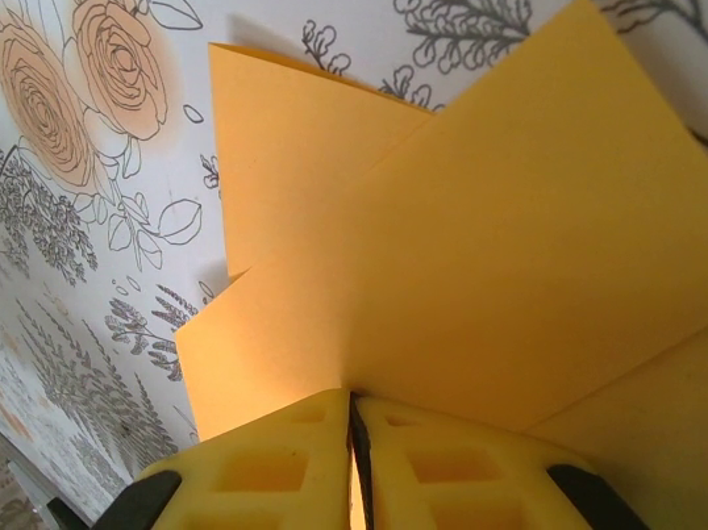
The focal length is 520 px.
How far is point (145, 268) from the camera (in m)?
0.123
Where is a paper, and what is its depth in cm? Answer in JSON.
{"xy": [549, 234], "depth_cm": 5.4}
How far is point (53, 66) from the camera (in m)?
0.107
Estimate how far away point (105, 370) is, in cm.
18.4
